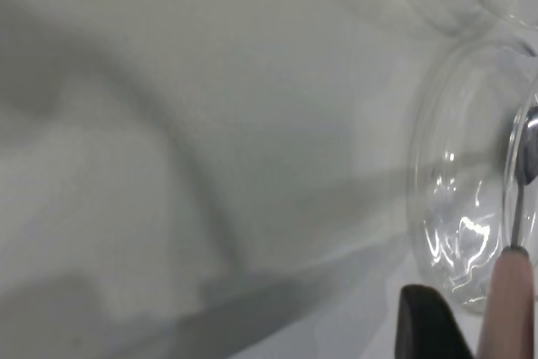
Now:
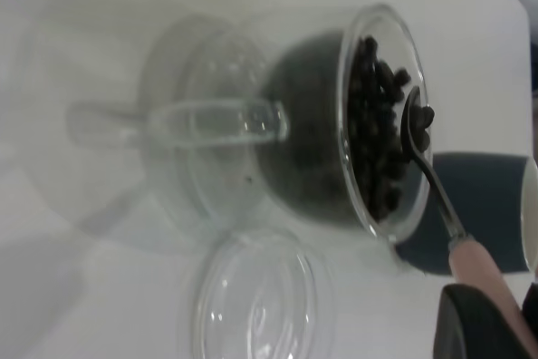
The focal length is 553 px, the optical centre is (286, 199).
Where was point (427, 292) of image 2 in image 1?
out of view
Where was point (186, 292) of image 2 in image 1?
[405, 96]
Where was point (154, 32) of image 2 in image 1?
out of view
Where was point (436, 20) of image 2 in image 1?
out of view
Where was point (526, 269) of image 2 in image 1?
out of view
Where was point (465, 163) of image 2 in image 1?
out of view
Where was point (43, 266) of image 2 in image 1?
[228, 18]
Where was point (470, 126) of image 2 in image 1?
out of view
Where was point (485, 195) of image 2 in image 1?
out of view
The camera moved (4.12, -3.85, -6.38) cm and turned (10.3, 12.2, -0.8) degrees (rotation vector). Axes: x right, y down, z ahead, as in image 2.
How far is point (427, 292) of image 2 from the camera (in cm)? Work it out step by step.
In image 1: out of view, so can't triangulate
Depth by eye ≈ 47.3 cm
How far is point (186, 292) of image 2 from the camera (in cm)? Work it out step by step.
In image 1: (405, 96)
Lens distortion: small
With the camera's turn undone = (405, 96) rotated by (-10.3, -12.2, 0.8) degrees = (285, 199)
Disparity in x = 285 - 186 = 99 px
Pixels from centre = 285 - 286 = -1 px
Depth = (focal length × move right - pixels from centre × move ahead) / disparity = (553 × 4.12 - (-1) × (-6.38)) / 99 = (2278.36 - 6.38) / 99 = 2271.98 / 99 = 22.9 cm
